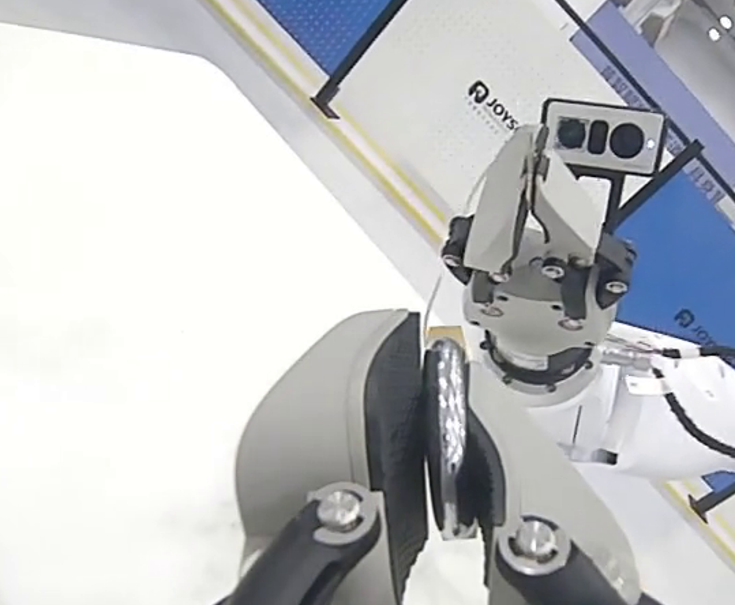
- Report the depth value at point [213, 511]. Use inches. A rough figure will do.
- ~14 inches
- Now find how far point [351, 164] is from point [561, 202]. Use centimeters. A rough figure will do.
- ~314 centimeters
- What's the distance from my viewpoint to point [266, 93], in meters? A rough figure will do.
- ~3.09 meters
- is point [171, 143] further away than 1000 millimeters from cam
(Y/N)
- N
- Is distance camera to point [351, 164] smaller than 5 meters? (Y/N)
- Y
